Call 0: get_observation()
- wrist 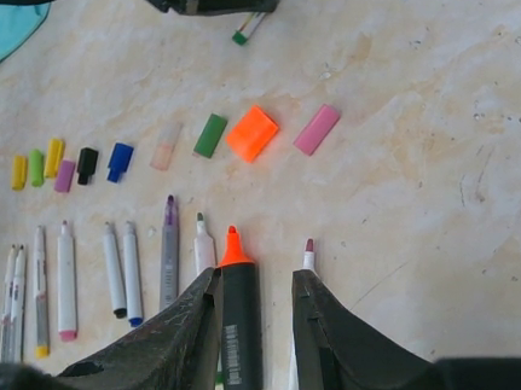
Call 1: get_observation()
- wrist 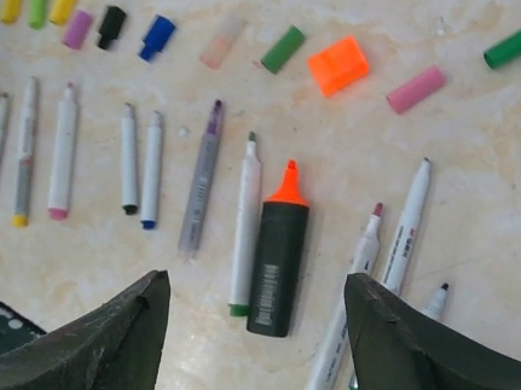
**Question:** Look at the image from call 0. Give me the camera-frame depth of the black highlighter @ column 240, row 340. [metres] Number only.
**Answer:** 0.266

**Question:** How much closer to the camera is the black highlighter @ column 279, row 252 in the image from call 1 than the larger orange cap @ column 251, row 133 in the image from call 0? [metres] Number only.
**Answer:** 0.046

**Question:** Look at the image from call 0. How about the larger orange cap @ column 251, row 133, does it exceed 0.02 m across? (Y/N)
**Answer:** Y

